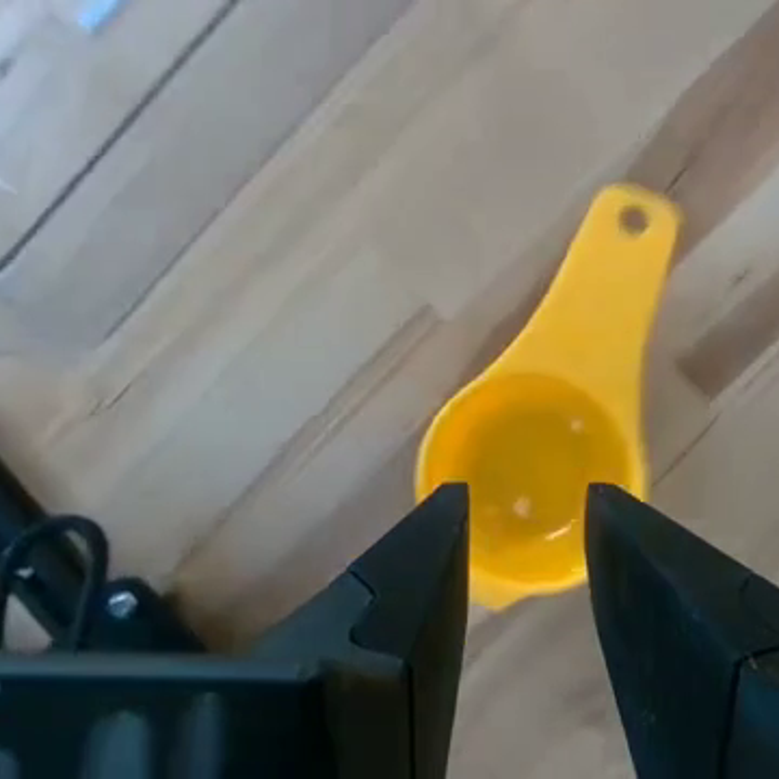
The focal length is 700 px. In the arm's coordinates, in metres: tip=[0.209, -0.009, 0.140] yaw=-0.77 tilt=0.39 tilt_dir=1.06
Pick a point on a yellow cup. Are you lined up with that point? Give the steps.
Yellow cup: pixel (531, 451)
Spot straight below the gripper: (544, 458)
Error right in the image ~ -0.005 m
Error up in the image ~ 0.002 m
Image right, in the arm's axes = (cos(yaw), sin(yaw)) = (cos(-0.77), sin(-0.77)) = (0.718, -0.696)
Image up, in the arm's axes = (-sin(yaw), cos(yaw)) = (0.696, 0.718)
Move = error right * image right + error up * image up = -0.005 * (0.718, -0.696) + 0.002 * (0.696, 0.718) = (-0.002, 0.005) m
Goal = tip + move = (0.209, -0.009) + (-0.002, 0.005) = (0.207, -0.004) m
Length of the move = sqrt((-0.002)**2 + 0.005**2) = 0.005 m
Lined up (within 0.02 m)? 0.005 < 0.02, so yes
